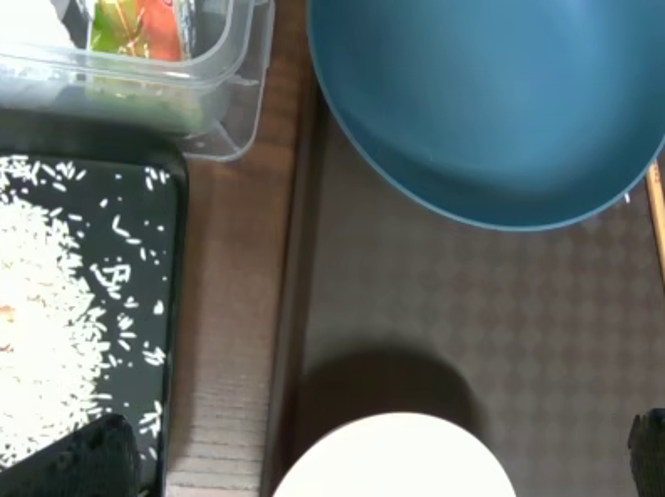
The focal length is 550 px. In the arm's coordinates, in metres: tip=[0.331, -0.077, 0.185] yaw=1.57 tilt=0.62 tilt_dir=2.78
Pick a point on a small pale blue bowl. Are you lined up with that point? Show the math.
Small pale blue bowl: pixel (498, 49)
Spot straight below the gripper: (287, 355)
Offset right in the image ≈ 0.117 m
Offset up in the image ≈ 0.176 m
Image right, in the arm's axes = (cos(yaw), sin(yaw)) = (cos(1.57), sin(1.57)) = (0.001, 1.000)
Image up, in the arm's axes = (-sin(yaw), cos(yaw)) = (-1.000, 0.001)
Move = offset right × image right + offset up × image up = 0.117 × (0.001, 1.000) + 0.176 × (-1.000, 0.001) = (-0.176, 0.117) m
Goal = tip + move = (0.331, -0.077) + (-0.176, 0.117) = (0.155, 0.040) m
Distance to move = √((-0.176)² + 0.117²) = 0.211 m
Lined up (within 0.02 m)? 0.211 ≥ 0.02, so no
